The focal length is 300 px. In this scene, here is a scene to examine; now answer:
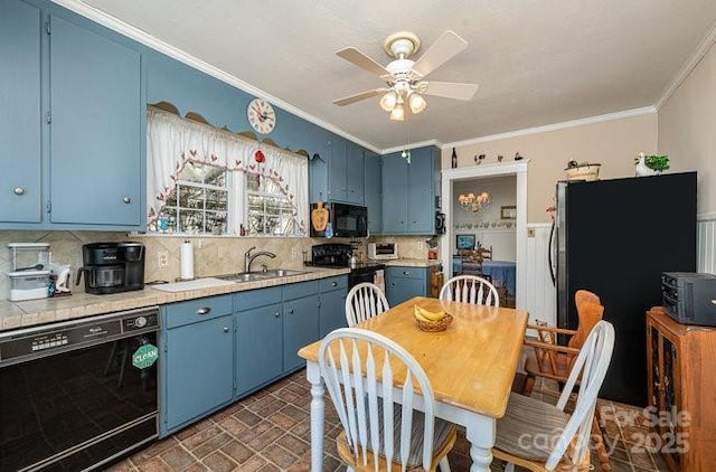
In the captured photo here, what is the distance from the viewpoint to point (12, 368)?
133 cm

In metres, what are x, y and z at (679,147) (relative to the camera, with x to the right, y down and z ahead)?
(2.70, -0.75, 2.56)

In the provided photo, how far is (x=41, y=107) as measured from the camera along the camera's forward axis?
1582 millimetres

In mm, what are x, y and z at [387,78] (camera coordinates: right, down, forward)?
(182, -966, 1873)

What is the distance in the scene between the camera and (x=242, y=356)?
2287 millimetres

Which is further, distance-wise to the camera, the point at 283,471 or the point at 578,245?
the point at 578,245

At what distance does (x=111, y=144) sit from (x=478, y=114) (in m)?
3.21

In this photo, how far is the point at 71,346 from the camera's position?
1474mm

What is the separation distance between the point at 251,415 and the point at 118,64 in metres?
2.45

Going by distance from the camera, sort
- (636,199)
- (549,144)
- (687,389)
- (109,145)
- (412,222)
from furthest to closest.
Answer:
(412,222) → (549,144) → (636,199) → (109,145) → (687,389)

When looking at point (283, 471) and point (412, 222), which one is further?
point (412, 222)

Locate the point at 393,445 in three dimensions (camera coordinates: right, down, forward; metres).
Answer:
(0.13, 0.76, 1.10)

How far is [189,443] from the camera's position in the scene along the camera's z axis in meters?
1.86

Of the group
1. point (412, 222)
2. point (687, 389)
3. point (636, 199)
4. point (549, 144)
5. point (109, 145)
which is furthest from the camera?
point (412, 222)

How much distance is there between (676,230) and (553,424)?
175cm

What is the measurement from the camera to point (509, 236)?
680 centimetres

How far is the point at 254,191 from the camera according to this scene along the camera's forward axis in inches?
122

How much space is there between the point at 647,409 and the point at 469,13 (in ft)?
9.32

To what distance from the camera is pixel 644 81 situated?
2588 mm

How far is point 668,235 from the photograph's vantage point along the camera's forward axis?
210cm

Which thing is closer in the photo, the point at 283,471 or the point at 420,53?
the point at 283,471

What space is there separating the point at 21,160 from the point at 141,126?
626 millimetres

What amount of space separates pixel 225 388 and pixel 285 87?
2458mm
